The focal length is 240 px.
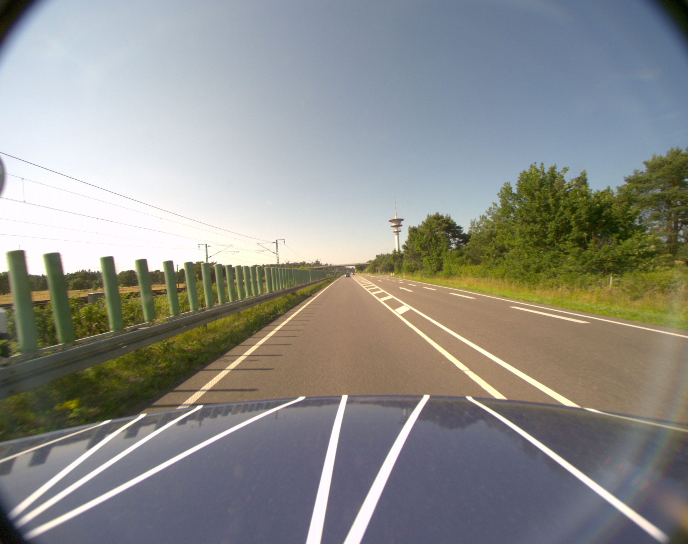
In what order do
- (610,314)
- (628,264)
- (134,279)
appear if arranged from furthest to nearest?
(628,264), (610,314), (134,279)

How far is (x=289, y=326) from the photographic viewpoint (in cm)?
764

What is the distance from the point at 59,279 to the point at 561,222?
61.0ft

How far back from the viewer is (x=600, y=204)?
12.4 m

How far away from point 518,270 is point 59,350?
2144 cm

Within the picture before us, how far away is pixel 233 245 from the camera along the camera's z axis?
4508 centimetres

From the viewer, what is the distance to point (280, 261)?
44948 mm

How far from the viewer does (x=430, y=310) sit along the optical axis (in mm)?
10024

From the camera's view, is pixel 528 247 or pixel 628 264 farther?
pixel 528 247

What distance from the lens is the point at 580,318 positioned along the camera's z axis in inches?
306

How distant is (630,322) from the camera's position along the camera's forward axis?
6783 millimetres

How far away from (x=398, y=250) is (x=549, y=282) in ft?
207

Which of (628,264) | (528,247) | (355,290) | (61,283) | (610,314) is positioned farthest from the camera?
(355,290)

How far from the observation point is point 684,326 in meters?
6.45

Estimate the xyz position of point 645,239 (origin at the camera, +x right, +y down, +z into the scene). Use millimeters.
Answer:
(15310, -1807, 12320)

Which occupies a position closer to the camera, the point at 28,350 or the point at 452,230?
the point at 28,350

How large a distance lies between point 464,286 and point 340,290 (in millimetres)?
11532

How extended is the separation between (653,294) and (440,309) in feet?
23.5

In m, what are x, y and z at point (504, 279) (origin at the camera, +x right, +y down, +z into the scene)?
(12.35, 0.37, 18.73)

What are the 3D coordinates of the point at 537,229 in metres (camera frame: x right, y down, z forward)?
(11.62, -2.73, 14.59)

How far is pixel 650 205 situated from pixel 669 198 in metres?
8.78

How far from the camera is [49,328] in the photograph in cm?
312

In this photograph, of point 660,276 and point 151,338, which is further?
point 660,276
